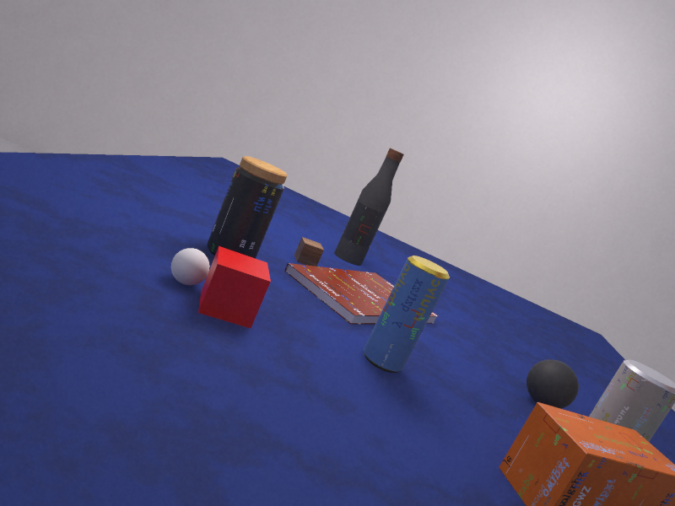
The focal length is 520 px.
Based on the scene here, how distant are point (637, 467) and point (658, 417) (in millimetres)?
184

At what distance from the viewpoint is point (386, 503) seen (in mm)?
394

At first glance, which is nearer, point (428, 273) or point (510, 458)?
point (510, 458)

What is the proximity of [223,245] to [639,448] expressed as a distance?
536 millimetres

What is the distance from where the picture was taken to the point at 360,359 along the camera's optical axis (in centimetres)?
61.8

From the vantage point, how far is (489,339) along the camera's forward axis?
93.3 cm

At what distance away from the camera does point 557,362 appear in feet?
2.350

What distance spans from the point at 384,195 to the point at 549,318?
0.650 meters

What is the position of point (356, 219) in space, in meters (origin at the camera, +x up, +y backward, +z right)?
(0.064, -1.007, 0.036)

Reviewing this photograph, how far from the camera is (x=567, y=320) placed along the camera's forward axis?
143.2 centimetres

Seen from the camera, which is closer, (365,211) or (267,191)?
(267,191)

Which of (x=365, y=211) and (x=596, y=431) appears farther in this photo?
(x=365, y=211)

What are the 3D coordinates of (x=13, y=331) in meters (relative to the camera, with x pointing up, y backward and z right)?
(-0.060, -0.398, -0.245)

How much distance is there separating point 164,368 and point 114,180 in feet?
1.797

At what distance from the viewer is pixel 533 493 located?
0.467 metres

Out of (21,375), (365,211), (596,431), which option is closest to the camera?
(21,375)

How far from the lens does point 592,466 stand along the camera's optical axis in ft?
1.438

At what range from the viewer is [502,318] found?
3.709 feet

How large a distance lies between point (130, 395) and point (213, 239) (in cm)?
37.1

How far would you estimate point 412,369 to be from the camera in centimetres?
65.5

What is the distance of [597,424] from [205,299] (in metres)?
0.410

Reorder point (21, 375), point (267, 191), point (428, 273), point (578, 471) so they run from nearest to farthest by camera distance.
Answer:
1. point (21, 375)
2. point (578, 471)
3. point (428, 273)
4. point (267, 191)

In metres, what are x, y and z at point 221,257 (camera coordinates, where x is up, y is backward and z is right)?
(-0.005, -0.564, -0.125)
